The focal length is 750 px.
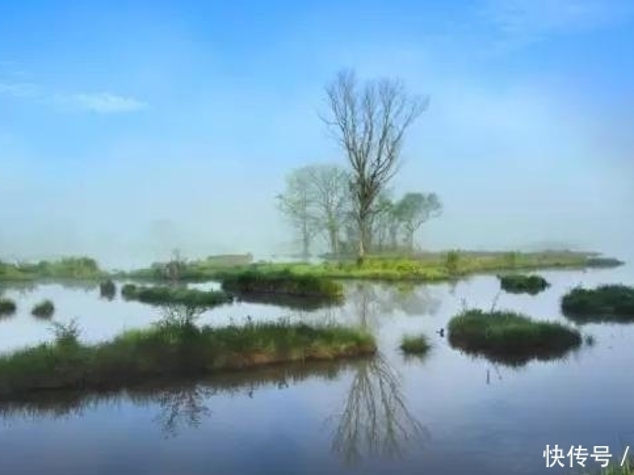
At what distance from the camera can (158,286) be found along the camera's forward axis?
150ft

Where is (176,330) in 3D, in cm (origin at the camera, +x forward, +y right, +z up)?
(1903, -359, -236)

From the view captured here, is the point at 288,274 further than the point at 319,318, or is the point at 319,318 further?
the point at 288,274

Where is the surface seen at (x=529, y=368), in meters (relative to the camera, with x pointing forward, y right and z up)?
(19.44, 5.47, -3.36)

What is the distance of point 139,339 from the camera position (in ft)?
60.9

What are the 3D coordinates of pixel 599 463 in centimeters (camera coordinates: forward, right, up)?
(1081, 403, -323)

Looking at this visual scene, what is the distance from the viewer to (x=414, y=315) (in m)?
30.9

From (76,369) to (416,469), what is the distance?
8658 mm

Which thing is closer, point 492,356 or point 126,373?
point 126,373

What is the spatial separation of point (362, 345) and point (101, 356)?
7510mm

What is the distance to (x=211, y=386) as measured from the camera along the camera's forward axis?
17127 millimetres

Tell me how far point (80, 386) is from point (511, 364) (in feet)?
36.0

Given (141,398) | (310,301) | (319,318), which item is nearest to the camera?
(141,398)

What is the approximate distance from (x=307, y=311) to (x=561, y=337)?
1214 cm

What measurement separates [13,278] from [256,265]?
2000 cm

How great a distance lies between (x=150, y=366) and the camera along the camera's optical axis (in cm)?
1777

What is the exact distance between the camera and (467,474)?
11.0 metres

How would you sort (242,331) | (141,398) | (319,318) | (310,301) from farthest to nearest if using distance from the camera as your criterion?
(310,301) > (319,318) > (242,331) > (141,398)

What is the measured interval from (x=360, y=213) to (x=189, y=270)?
563 inches

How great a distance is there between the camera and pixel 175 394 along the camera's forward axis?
1631cm

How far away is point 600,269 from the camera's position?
2694 inches

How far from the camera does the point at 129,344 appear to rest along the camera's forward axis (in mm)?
18237
